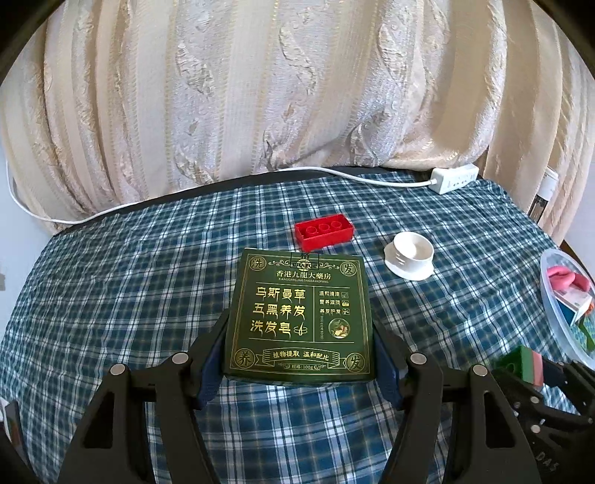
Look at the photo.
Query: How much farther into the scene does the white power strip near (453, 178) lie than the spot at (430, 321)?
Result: 0.171 m
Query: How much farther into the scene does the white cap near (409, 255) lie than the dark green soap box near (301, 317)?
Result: 0.131 m
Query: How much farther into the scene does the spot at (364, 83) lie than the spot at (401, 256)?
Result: 0.035 m
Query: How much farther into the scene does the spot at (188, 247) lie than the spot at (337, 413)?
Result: 0.143 m
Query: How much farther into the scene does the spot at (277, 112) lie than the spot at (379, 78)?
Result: 0.085 m
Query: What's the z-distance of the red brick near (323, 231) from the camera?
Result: 0.264 m
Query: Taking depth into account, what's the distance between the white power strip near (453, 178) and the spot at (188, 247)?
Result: 0.478 m
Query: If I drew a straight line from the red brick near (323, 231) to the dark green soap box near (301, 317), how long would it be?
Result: 0.176 m
